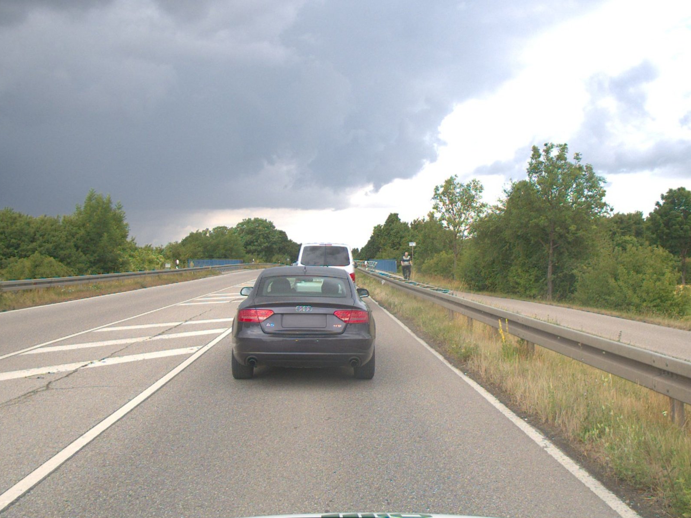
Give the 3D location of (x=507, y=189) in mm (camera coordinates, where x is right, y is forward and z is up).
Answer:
(7019, 30225, 2862)

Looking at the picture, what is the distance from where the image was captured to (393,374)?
9473 millimetres

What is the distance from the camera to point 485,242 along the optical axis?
110 ft

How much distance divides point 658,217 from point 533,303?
155 feet

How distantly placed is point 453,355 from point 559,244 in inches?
720

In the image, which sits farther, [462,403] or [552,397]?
[462,403]

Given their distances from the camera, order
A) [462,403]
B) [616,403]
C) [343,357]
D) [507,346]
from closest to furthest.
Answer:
[616,403], [462,403], [343,357], [507,346]

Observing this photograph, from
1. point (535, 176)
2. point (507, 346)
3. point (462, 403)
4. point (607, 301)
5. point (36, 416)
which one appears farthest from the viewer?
point (535, 176)

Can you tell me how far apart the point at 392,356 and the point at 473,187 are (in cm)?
3193

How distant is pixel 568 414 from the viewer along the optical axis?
644cm

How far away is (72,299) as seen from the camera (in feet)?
81.2

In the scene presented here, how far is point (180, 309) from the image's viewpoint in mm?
20631

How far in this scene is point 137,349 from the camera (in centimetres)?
1167

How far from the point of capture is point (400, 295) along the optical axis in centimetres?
2465

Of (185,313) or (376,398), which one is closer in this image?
(376,398)

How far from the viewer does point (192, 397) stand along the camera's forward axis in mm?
7656

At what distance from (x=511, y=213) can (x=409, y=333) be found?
15515 millimetres

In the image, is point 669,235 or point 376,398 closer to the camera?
point 376,398

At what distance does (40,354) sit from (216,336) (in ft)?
11.5

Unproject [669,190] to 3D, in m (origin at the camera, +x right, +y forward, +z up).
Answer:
(31.44, 67.92, 6.37)

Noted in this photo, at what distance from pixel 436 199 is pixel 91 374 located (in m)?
35.7

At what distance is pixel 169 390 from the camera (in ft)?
26.4

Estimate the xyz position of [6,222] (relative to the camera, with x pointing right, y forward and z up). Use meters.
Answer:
(-18.43, 37.75, 1.87)
